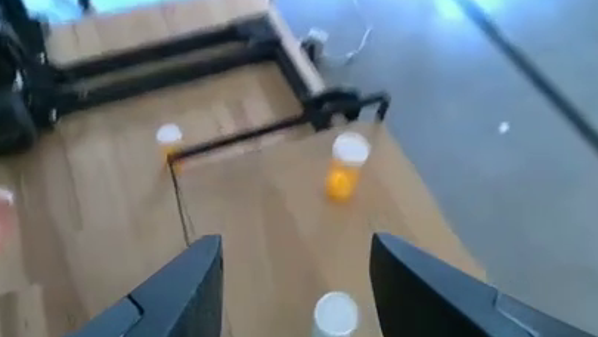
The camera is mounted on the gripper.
What depth would a depth sensor at the camera report for the spot at [114, 324], in mm? 63
Determine whether the spot at [315, 296] is positioned farther from the camera than the spot at [583, 18]. No.
Measure the straight-line distance from the spot at [583, 18] to the spot at [446, 62]. (Unit: mm) 727
